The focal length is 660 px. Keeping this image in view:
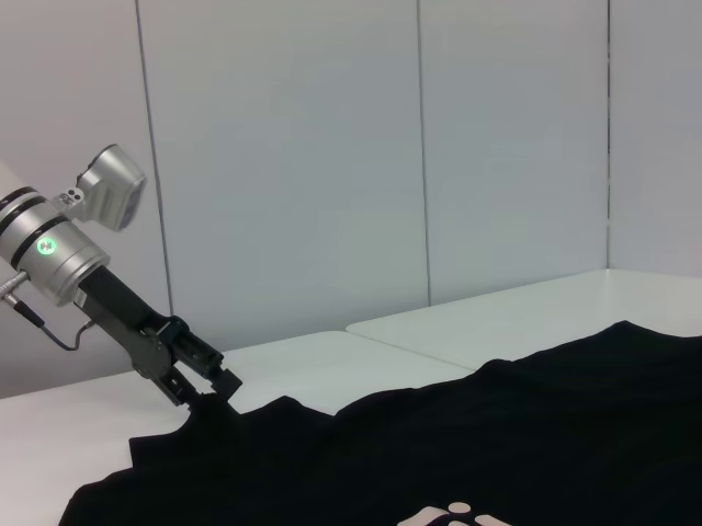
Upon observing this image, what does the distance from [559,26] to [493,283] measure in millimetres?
451

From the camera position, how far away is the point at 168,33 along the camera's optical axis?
0.850m

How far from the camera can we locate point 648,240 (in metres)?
1.190

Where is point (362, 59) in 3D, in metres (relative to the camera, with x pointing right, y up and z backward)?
(0.007, 0.301, -0.976)

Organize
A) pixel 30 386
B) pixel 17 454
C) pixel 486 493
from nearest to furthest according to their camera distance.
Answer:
1. pixel 486 493
2. pixel 17 454
3. pixel 30 386

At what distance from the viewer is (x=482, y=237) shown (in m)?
1.123

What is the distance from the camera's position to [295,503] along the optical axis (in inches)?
17.32

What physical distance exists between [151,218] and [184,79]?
7.31 inches

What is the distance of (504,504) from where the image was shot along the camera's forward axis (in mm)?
428

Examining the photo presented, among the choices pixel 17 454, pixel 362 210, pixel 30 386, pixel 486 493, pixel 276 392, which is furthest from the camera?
pixel 362 210

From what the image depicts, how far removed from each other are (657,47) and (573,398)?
2.509 feet

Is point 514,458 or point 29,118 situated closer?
point 514,458

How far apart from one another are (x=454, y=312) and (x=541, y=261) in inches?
10.78

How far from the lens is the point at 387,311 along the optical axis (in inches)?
41.21

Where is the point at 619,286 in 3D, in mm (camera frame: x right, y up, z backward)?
(436, -36, -1115)

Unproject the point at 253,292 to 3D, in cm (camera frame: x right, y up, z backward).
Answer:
(-14.7, -3.9, -94.4)

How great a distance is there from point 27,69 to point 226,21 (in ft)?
0.824

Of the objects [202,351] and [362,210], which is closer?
[202,351]

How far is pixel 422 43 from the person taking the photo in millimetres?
1020

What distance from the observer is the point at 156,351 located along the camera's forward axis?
568 mm

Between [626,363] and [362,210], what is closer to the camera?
[626,363]

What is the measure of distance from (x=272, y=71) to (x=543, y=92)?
490 mm

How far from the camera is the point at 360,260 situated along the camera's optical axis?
101.7 cm
